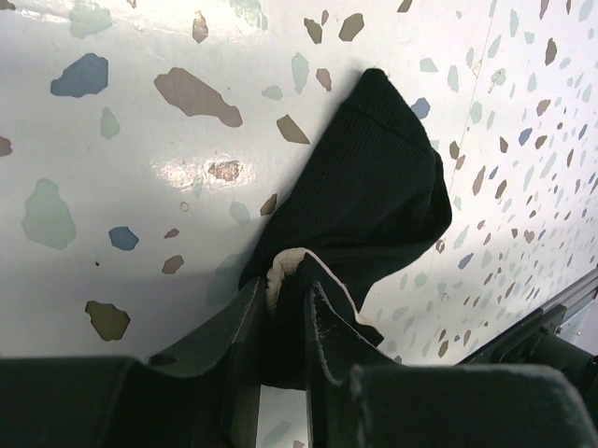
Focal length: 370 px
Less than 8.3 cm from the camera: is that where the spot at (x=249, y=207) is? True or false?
False.

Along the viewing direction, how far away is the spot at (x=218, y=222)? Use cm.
13.8 cm.

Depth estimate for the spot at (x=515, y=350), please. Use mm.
428 mm.

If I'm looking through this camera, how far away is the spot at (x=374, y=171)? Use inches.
6.6 in.

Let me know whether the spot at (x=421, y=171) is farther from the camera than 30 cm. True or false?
False.

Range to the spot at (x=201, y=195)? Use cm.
13.0 cm.

